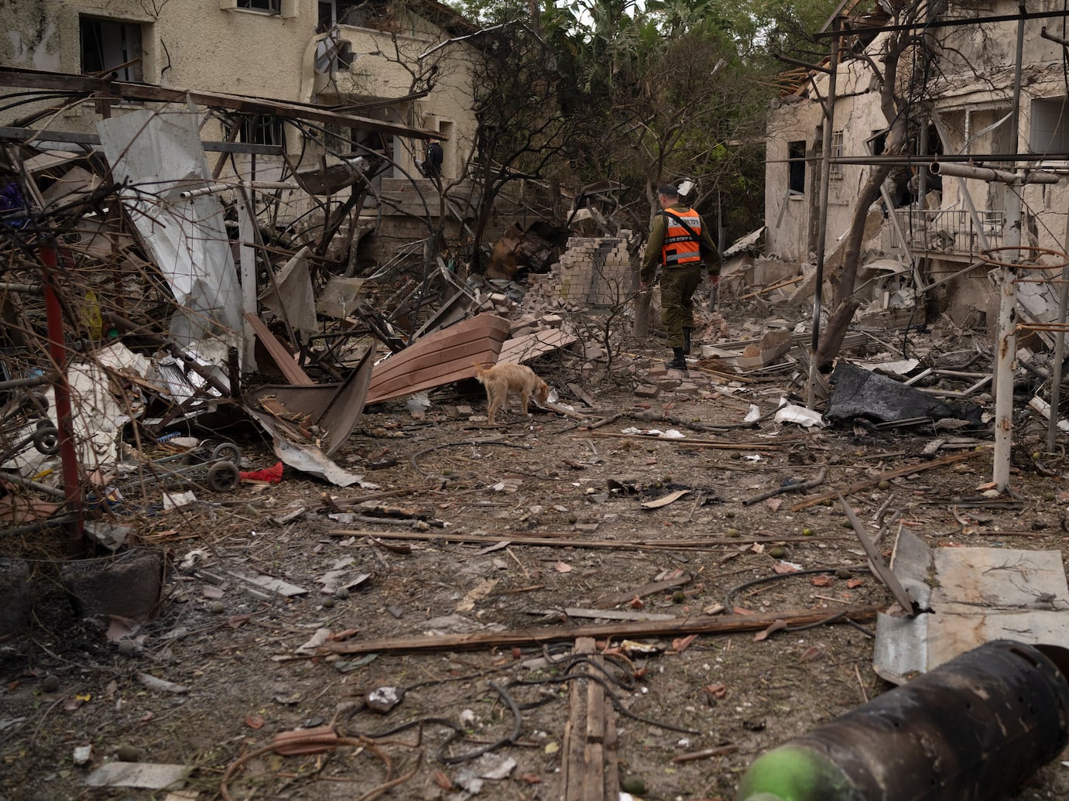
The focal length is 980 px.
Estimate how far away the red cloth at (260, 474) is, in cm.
680.1
